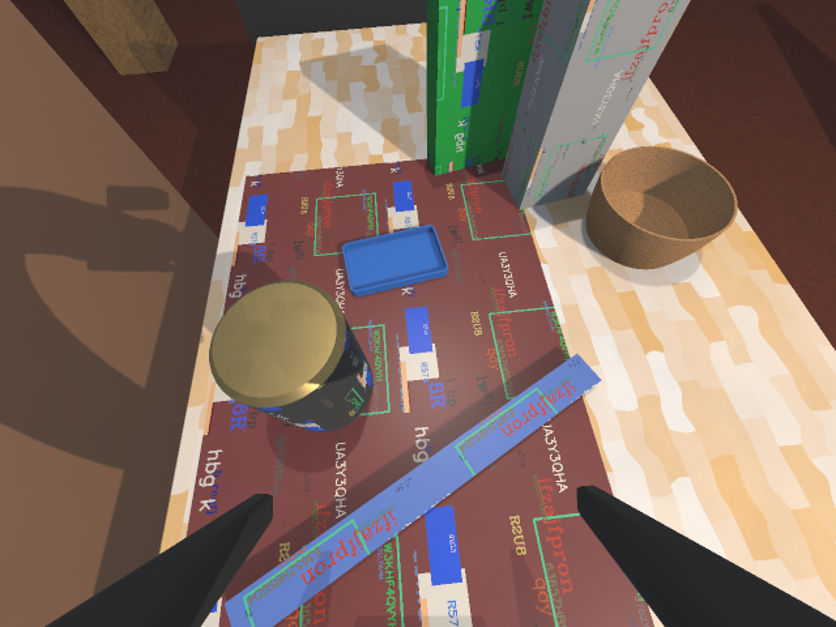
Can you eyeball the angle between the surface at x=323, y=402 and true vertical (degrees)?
~0°

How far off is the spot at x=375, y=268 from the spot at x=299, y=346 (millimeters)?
~163mm

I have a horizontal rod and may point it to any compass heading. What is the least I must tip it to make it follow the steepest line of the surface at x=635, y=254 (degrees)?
~80°

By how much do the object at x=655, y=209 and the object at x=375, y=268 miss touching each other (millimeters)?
~142mm

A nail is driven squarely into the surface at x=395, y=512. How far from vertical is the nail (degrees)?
~0°

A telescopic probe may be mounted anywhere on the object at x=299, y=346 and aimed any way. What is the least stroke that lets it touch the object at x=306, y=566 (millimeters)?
~54mm

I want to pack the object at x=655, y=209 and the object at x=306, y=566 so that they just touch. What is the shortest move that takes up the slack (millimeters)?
~107mm

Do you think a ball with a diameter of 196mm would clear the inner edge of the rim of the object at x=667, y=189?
no

